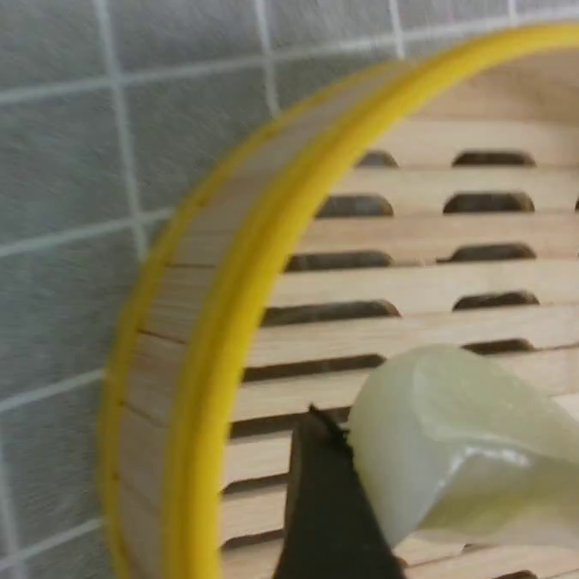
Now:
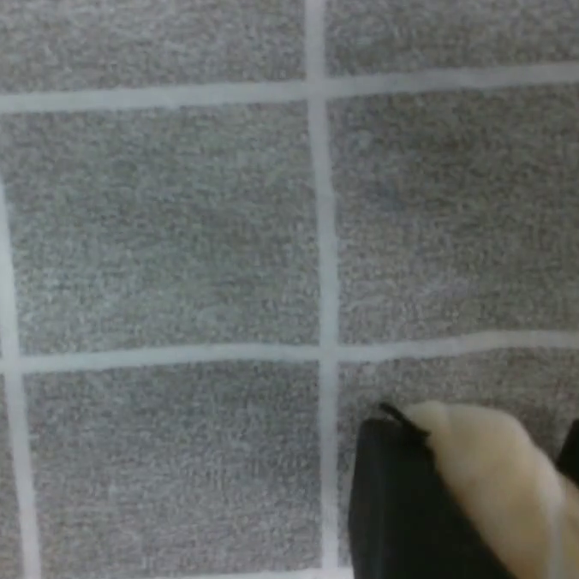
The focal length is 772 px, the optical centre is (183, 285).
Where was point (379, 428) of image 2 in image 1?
on the gripper
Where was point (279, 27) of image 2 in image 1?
out of view
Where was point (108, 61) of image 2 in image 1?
out of view
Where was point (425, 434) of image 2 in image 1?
on the gripper
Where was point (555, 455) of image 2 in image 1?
on the gripper
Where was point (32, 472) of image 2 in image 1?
out of view
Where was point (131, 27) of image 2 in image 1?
out of view
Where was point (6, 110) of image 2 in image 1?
out of view
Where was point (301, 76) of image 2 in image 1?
out of view
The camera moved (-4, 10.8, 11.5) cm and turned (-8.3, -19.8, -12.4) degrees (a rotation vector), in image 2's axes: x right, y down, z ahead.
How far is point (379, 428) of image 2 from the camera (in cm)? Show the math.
Match in image 1: it moves with the camera, so can't triangulate
Depth by eye ~ 11.2 cm
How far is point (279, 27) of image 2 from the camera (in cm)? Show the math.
Match in image 1: out of view, so can't triangulate
Depth by eye ~ 10.8 cm
